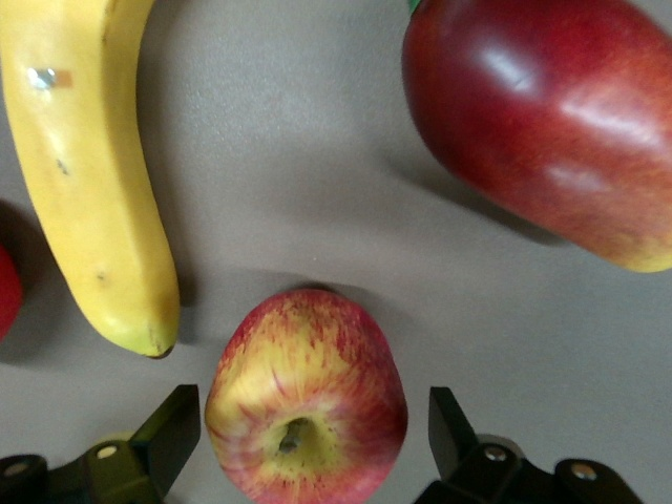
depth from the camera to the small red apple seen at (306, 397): 120 mm.
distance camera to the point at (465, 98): 114 mm.
